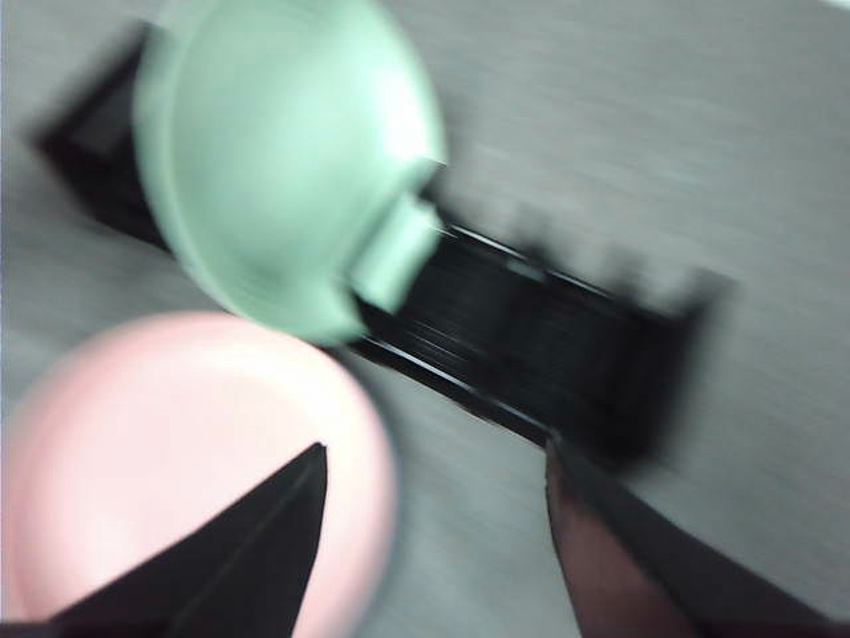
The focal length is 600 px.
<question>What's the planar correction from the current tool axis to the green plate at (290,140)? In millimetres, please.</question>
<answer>It's 85 mm to the left and 42 mm up in the gripper's frame.</answer>
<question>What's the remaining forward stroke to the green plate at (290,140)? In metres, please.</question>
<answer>0.26 m along the approach axis.</answer>
